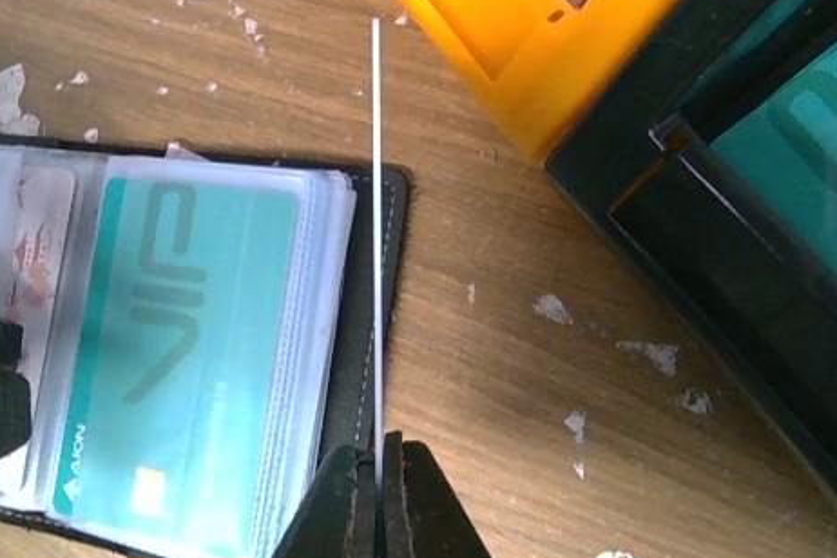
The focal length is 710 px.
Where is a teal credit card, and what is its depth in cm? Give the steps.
Position in the image: (162, 455)
Edges: (150, 538), (200, 184)
Size in pixels = √((200 − 150)² + (538 − 184)²) = 358 px
True size ≈ 8.5 cm
Distance = focal length × true size / size in pixels = 710 × 8.5 / 358 = 16.9 cm
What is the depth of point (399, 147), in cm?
17.6
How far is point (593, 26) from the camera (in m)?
0.114
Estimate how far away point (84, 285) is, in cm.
18.3
